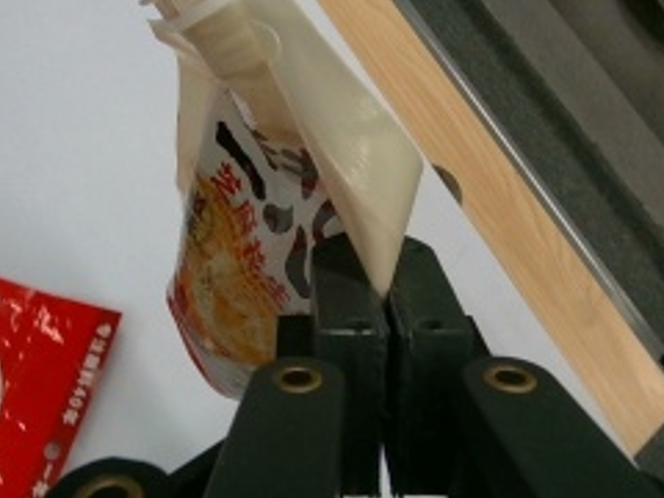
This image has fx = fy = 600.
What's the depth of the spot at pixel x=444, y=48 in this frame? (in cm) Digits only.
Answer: 139.0
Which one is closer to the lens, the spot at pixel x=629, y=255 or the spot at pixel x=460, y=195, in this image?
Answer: spot at pixel x=460, y=195
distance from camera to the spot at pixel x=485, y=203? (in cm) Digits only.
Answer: 49.1
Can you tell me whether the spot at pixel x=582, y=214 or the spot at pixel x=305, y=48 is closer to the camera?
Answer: spot at pixel x=305, y=48
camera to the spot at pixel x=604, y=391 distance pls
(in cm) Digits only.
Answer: 46.5
